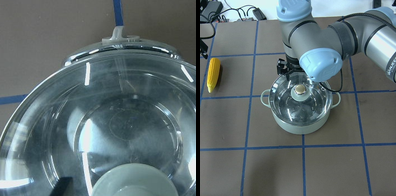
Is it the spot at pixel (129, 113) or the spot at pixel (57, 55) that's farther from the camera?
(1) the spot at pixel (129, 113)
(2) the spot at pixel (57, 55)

(2)

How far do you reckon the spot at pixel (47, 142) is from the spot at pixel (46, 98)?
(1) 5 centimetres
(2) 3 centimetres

(1)

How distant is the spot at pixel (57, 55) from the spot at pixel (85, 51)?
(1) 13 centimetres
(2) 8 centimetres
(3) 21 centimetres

(1)

